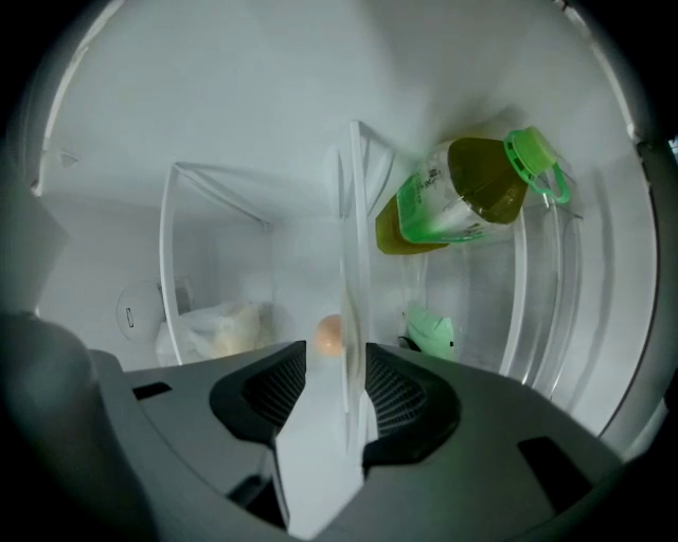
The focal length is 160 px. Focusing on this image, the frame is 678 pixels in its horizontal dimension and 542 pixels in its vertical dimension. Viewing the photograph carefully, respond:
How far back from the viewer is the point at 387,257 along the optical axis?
37.9 centimetres

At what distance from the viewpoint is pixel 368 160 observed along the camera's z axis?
16.0 cm

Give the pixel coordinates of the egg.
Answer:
[331, 335]

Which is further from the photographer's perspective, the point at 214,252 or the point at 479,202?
the point at 214,252

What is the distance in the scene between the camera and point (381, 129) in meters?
0.118

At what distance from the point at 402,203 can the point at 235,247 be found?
1.358 feet

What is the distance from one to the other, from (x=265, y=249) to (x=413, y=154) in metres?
0.379

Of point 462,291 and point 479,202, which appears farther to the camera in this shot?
point 462,291

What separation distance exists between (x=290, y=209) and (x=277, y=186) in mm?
93

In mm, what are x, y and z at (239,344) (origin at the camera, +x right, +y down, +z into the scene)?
(-187, 142, 256)

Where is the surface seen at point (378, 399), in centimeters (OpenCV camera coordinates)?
(2.4, 8.1, 8.1)

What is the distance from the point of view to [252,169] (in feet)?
0.546

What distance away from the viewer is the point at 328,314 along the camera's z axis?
0.401 meters

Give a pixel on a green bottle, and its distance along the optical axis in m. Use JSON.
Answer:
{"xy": [466, 195], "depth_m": 0.098}

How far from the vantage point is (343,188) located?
0.772 ft

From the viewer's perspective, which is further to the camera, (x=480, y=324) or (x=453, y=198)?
(x=480, y=324)

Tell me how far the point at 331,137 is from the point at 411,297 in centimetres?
38.1

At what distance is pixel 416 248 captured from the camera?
26.0 centimetres

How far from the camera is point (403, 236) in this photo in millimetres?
207

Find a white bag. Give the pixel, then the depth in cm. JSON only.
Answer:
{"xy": [229, 328], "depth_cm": 25.5}
